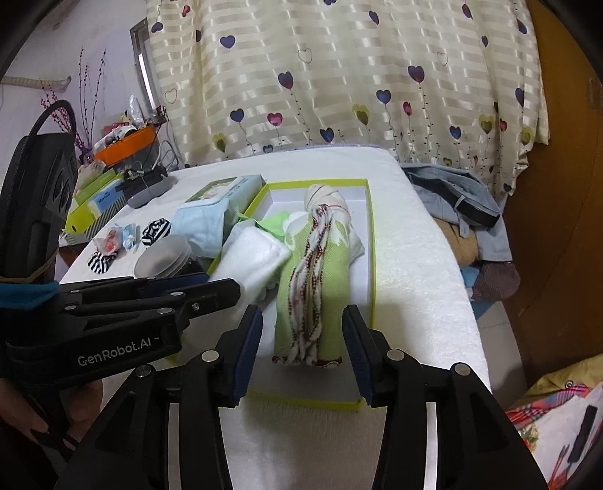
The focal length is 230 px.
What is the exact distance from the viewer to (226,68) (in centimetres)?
52.5

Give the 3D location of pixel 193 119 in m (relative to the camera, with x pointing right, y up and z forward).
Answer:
(-0.344, 0.432, 0.607)

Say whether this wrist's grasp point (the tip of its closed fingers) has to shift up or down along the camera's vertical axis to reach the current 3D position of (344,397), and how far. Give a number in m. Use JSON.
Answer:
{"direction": "down", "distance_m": 0.065}

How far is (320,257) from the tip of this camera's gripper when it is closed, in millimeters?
40

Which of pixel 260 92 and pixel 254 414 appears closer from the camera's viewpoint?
pixel 254 414

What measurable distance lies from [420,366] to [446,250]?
0.658ft

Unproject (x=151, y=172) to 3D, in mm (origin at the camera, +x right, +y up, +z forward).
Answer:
(-407, 220, 517)

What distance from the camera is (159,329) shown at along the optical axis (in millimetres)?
80

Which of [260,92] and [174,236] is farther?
[260,92]

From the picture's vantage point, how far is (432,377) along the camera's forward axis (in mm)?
66

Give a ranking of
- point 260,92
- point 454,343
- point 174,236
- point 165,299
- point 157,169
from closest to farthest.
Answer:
point 165,299, point 454,343, point 174,236, point 157,169, point 260,92

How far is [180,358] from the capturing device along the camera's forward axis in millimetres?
161

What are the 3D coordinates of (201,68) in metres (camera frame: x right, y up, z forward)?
(-0.316, 0.589, 0.518)

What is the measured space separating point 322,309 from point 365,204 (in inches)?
8.61

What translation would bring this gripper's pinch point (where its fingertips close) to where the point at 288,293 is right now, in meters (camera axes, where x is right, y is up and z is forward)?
(-0.008, 0.011, 0.014)

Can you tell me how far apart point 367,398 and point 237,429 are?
12.2cm

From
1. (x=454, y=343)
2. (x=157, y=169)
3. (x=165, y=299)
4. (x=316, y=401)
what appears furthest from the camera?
(x=157, y=169)

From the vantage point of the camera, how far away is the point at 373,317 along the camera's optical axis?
0.507 feet

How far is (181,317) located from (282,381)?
98 mm

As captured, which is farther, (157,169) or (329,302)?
(157,169)

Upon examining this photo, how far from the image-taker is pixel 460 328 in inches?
6.08

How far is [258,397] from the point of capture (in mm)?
145

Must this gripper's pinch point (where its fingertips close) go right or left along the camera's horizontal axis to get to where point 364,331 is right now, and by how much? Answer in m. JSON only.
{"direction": "right", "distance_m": 0.026}

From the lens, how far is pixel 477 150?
1.940 ft

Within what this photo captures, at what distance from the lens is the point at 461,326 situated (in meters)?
0.15

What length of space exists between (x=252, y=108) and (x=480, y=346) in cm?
78.6

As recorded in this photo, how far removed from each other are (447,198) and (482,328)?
67.3 cm
